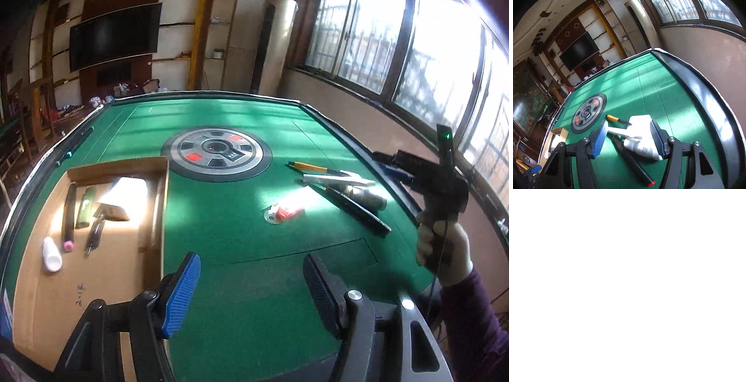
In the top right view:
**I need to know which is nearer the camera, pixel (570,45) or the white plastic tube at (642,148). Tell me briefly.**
Closer: the white plastic tube at (642,148)

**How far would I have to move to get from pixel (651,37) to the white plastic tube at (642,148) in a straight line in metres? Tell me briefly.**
2.08 meters

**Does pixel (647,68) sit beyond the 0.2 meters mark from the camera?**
Yes.

